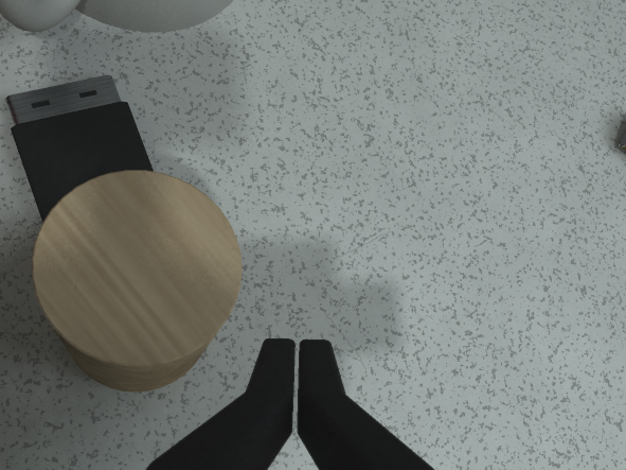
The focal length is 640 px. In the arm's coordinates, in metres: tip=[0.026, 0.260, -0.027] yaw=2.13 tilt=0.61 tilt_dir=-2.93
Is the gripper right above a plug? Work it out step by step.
Plug: pixel (73, 137)
Going straight down, the gripper lands at: (252, 384)
Offset right in the picture ≈ -0.062 m
Offset up in the picture ≈ 0.072 m
Picture right, in the arm's axes = (cos(yaw), sin(yaw)) = (cos(2.13), sin(2.13)) = (-0.531, 0.848)
Picture up, in the arm's axes = (-sin(yaw), cos(yaw)) = (-0.848, -0.531)
Move = offset right × picture right + offset up × picture up = -0.062 × (-0.531, 0.848) + 0.072 × (-0.848, -0.531) = (-0.028, -0.091) m
Target = tip + move = (0.026, 0.260) + (-0.028, -0.091) = (-0.002, 0.169) m
Length of the move = √((-0.028)² + (-0.091)²) = 0.095 m
Lined up (within 0.02 m)? 0.095 ≥ 0.02, so no
